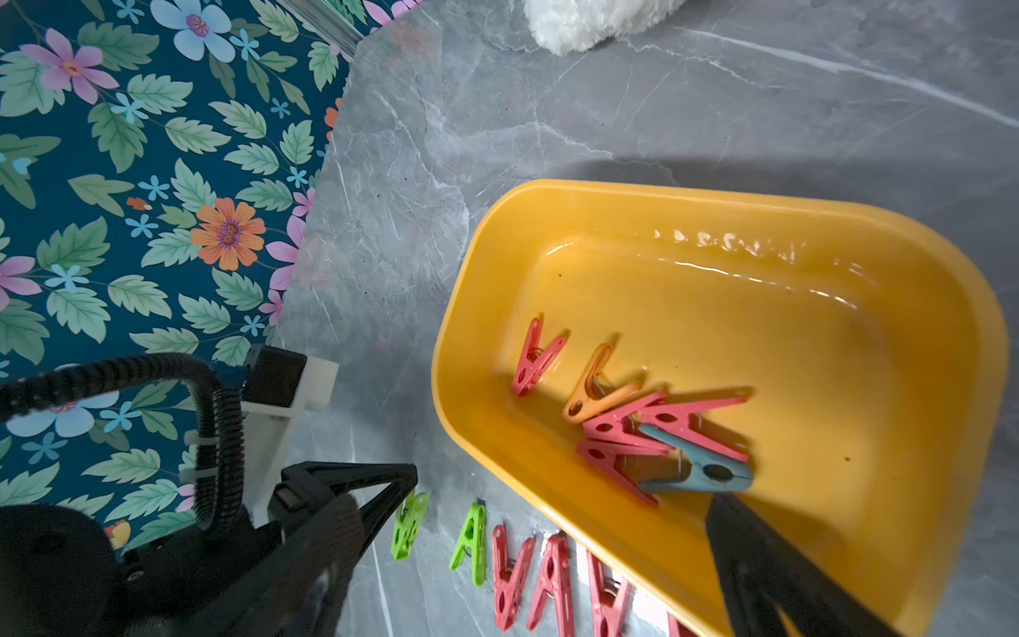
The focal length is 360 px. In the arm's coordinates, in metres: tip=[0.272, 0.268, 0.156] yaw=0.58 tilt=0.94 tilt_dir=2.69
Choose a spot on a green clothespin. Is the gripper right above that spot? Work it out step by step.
Green clothespin: at (409, 524)
Going straight down, the gripper lands at: (662, 473)
Error right in the image ≈ -0.189 m
Error up in the image ≈ -0.045 m
Image right, in the arm's axes = (cos(yaw), sin(yaw)) = (cos(0.58), sin(0.58)) = (0.836, 0.548)
Image up, in the arm's axes = (-sin(yaw), cos(yaw)) = (-0.548, 0.836)
Move = error right * image right + error up * image up = -0.189 * (0.836, 0.548) + (-0.045) * (-0.548, 0.836) = (-0.133, -0.141) m
Goal = tip + move = (0.272, 0.268) + (-0.133, -0.141) = (0.139, 0.127) m
Length of the move = sqrt((-0.133)^2 + (-0.141)^2) = 0.194 m
Lined up (within 0.02 m)? 0.194 >= 0.02, so no
